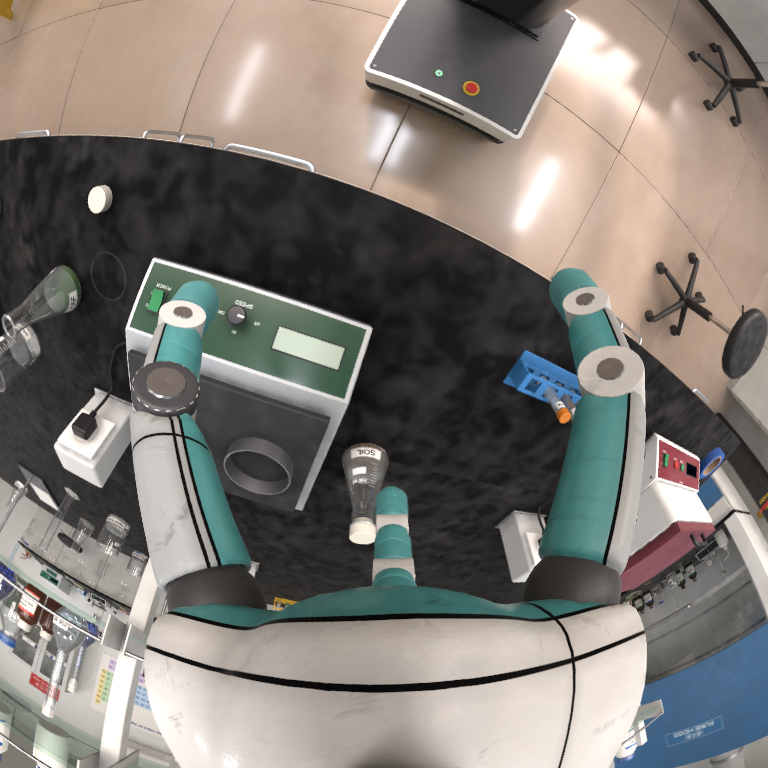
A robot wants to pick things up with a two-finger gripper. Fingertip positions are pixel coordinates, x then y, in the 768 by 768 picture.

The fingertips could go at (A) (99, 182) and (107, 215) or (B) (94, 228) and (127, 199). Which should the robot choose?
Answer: A

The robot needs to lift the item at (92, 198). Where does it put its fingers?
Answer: [[101, 178], [104, 219]]

